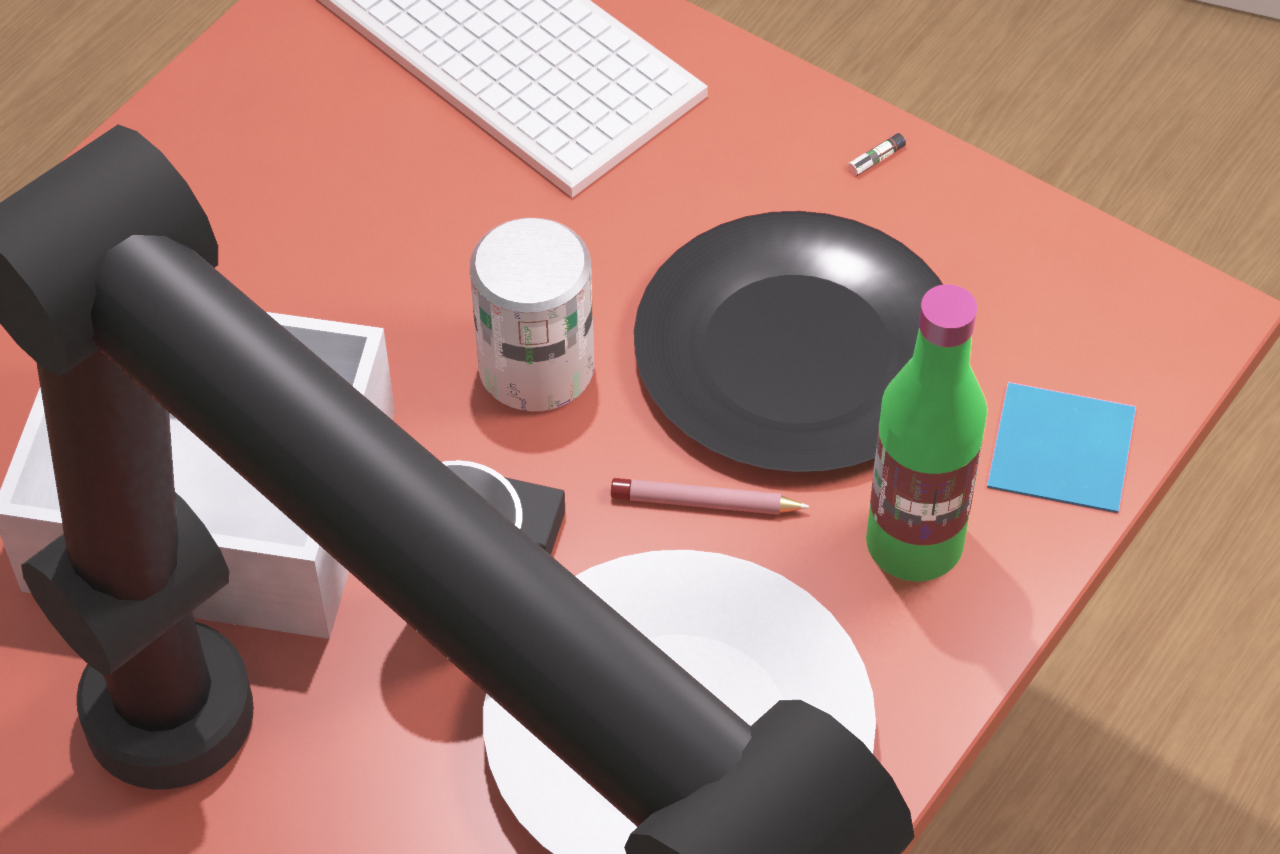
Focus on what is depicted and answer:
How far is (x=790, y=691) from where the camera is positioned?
1538 mm

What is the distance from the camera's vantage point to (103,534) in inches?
51.23

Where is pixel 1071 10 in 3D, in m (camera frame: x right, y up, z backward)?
(0.483, 0.466, -2.939)

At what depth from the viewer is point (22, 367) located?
5.533 feet

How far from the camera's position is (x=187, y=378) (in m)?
1.067

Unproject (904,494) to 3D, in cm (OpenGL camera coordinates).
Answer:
(15.3, -3.9, -151.9)

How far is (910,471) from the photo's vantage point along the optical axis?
1.499 meters

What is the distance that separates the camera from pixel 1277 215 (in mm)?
2765

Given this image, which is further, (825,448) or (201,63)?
(201,63)

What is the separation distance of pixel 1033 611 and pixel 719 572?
190 millimetres

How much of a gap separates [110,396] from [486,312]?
0.444 metres

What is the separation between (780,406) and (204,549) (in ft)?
1.391

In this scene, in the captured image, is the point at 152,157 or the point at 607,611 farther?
the point at 152,157

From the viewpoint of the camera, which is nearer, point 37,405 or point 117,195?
point 117,195

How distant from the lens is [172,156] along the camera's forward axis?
1.790m

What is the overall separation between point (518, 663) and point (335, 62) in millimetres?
917

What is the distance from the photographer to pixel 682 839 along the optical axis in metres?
0.960
